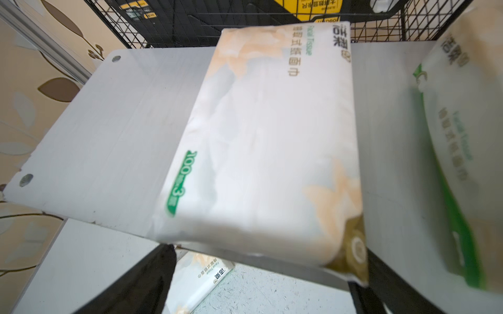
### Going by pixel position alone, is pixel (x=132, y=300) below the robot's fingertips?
Yes.

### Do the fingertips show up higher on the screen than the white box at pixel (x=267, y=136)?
No.

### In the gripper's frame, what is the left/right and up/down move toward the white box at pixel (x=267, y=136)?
5 mm to the right; 57 mm up.

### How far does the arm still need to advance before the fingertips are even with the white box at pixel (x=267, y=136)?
Around 18 mm.

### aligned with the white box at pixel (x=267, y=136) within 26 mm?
No.

